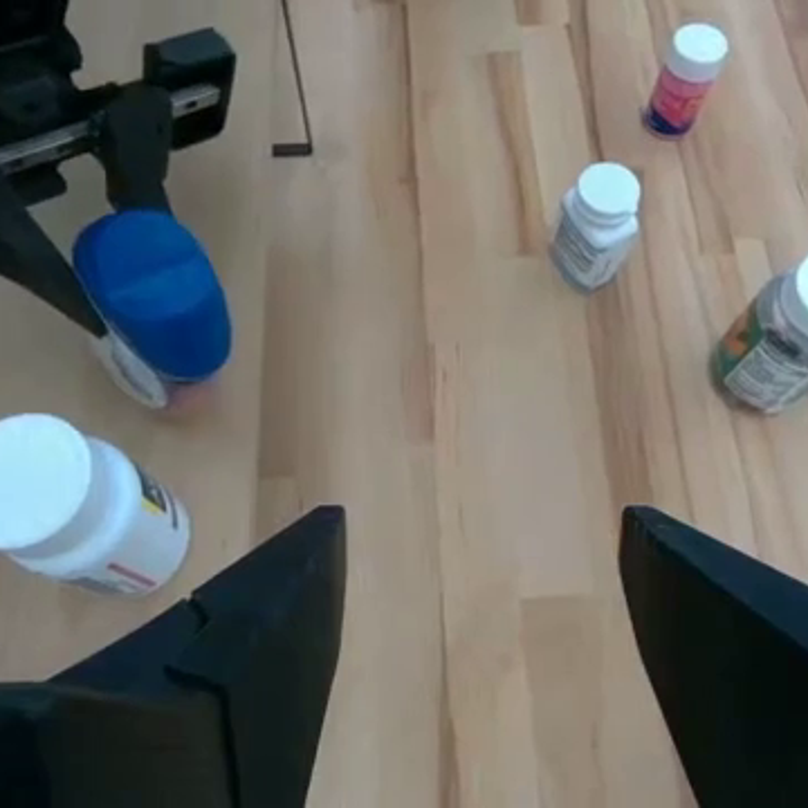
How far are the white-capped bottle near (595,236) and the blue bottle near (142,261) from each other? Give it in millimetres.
Close to 310 millimetres.
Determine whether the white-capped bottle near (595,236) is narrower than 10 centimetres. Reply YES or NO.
YES
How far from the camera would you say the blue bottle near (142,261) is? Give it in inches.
The camera is 9.8 inches from the blue bottle near (142,261).
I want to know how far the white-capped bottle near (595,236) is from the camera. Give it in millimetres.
Close to 470 millimetres.
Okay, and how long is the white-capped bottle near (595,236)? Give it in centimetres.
close to 8.7 centimetres
